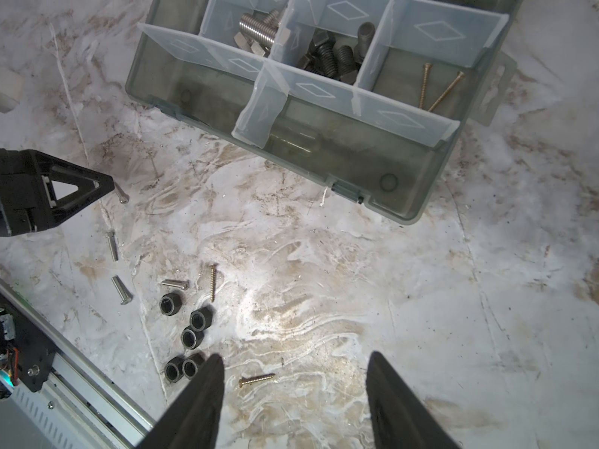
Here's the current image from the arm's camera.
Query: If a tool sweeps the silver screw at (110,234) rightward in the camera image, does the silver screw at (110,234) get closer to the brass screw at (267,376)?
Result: Yes.
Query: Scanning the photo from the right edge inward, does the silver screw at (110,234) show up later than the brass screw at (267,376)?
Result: Yes.
